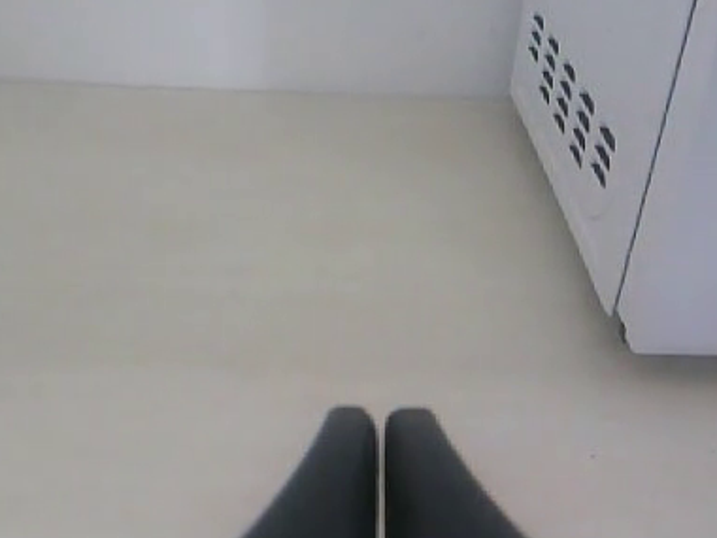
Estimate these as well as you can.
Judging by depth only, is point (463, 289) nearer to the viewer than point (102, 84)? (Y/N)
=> Y
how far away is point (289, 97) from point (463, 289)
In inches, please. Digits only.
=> 10.1
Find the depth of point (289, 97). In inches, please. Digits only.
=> 26.3
